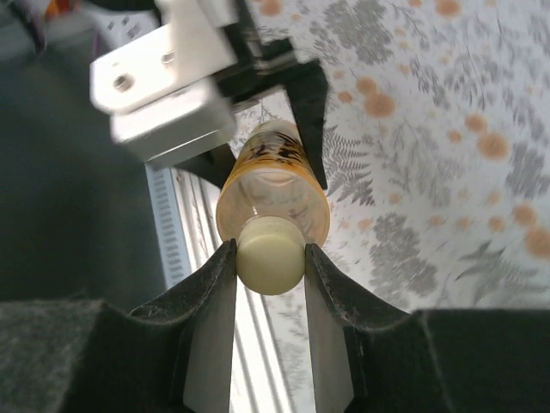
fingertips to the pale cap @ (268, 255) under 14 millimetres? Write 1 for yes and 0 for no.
0
